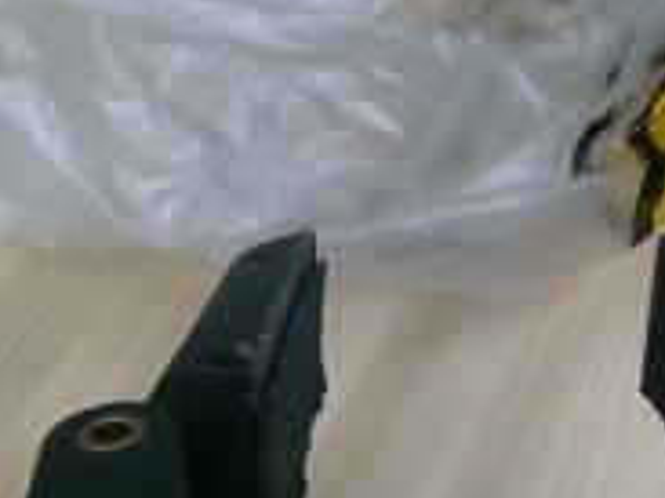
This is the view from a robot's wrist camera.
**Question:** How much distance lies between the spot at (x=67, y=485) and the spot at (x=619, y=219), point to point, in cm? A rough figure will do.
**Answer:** Roughly 13 cm.

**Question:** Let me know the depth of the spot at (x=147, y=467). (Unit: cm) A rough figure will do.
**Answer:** Depth: 7 cm.

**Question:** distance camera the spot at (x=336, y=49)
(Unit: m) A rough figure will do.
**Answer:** The depth is 0.16 m.

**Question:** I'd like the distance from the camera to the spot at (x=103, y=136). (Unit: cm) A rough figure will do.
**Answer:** Maybe 14 cm.

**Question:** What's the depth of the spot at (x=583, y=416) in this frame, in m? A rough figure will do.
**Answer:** It's roughly 0.18 m from the lens.

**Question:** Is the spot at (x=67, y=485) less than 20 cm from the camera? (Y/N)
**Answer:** Y

